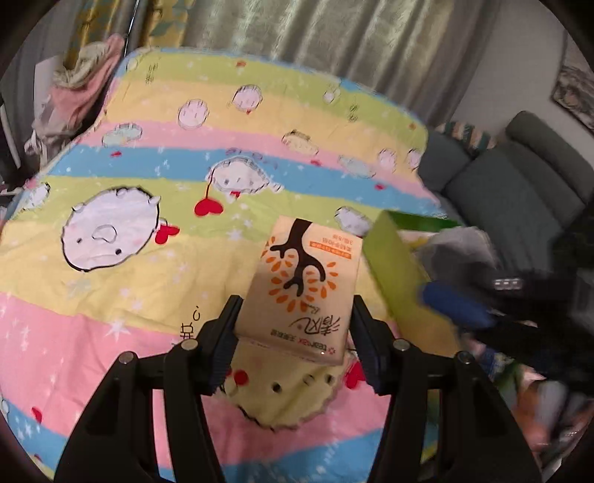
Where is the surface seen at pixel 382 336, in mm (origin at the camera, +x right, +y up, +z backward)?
(34, -38, -82)

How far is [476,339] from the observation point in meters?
0.122

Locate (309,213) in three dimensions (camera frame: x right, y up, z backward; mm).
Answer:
(17, 47, -350)

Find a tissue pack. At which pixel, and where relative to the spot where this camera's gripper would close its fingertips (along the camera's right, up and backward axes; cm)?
[297,293], offset (0.0, 1.1, 2.5)

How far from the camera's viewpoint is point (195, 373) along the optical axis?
6.4 centimetres

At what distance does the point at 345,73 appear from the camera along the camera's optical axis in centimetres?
83.4

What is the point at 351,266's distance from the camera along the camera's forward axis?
0.118 m

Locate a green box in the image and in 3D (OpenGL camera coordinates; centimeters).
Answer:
[404, 275], at (12.0, -3.6, -23.5)

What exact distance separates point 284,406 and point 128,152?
47.1 cm

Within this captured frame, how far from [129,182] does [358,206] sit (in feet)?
1.325

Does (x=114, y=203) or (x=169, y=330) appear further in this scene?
(x=114, y=203)

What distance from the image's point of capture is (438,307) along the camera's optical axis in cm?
12.9

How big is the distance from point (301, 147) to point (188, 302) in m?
0.464

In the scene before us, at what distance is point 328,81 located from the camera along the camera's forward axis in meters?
0.536

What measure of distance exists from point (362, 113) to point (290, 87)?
226mm

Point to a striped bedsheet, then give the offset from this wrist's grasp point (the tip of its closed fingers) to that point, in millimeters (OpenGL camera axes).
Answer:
[111, 290], offset (-188, -12, -39)

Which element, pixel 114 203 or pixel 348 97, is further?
pixel 348 97

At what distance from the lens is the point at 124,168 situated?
0.953 feet

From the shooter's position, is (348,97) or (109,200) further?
(348,97)

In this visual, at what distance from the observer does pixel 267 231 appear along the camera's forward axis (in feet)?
0.966
